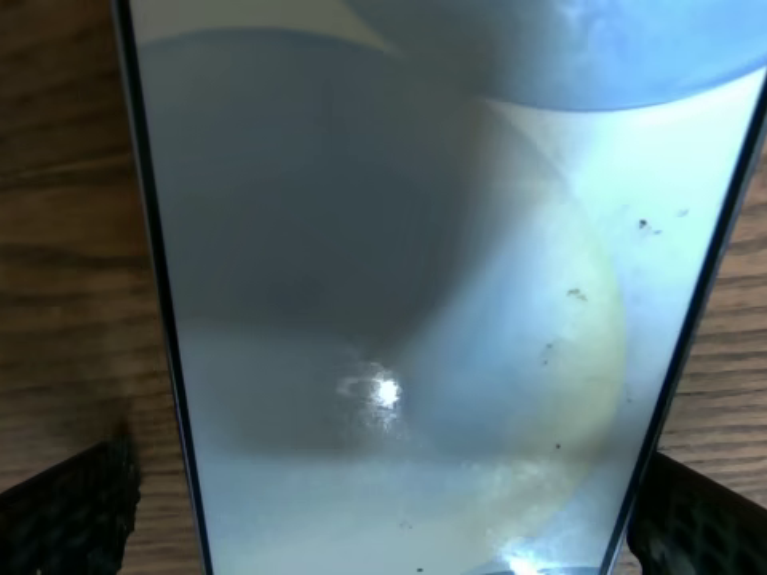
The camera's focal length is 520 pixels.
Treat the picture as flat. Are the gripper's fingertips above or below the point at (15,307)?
below

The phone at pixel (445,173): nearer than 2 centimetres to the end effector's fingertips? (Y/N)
N

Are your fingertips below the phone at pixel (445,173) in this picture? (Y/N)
Y

